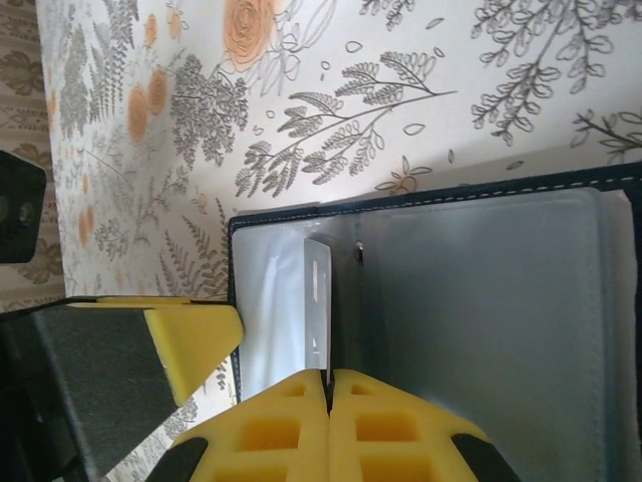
closer: point (x=502, y=115) or point (x=101, y=260) - point (x=502, y=115)
point (x=601, y=274) z-depth - 7.6 centimeters
closer: point (x=480, y=184) or point (x=63, y=103) - point (x=480, y=184)
nearest to cam (point (x=253, y=108)|point (x=198, y=294)) - point (x=253, y=108)
true distance point (x=253, y=108) to point (x=480, y=184) - 10.8 centimeters
estimated 3D distance, point (x=63, y=103) to point (x=502, y=115) - 52.7 centimeters
